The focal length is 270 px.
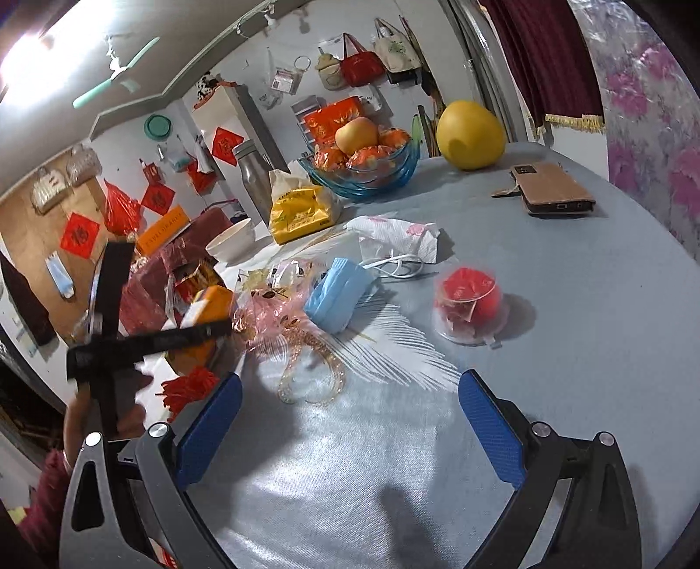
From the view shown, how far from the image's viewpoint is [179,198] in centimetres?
243.6

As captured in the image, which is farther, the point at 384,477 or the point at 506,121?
the point at 506,121

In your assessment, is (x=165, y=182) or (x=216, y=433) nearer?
(x=216, y=433)

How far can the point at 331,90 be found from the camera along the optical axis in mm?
1907

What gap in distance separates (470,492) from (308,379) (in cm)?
14.5

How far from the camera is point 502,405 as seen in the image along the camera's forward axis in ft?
0.26

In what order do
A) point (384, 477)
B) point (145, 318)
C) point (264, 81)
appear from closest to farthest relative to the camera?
point (384, 477)
point (145, 318)
point (264, 81)

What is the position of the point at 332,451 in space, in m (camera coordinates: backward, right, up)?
(-0.146, -0.012, -0.095)

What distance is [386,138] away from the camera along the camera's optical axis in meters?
0.44

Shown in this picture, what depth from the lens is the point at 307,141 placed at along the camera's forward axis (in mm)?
2257

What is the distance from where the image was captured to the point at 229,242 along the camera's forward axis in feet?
1.66

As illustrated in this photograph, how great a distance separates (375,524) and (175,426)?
0.11 m

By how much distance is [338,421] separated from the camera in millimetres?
162

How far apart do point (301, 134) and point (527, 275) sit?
2675mm

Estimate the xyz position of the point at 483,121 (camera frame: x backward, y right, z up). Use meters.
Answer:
(-0.343, 0.221, 0.294)

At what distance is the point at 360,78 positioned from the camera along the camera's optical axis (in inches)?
67.70

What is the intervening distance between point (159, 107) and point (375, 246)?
3.47 metres

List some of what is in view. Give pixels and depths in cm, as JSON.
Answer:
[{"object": "blue fruit bowl", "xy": [368, 171], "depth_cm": 43.6}, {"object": "red jelly cup", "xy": [470, 302], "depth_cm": 15.6}, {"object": "brown case", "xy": [551, 188], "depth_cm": 23.5}, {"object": "pomelo", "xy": [470, 134], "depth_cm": 36.3}, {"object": "crumpled tissue", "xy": [398, 237], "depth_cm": 26.4}, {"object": "blue face mask", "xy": [339, 291], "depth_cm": 22.8}]
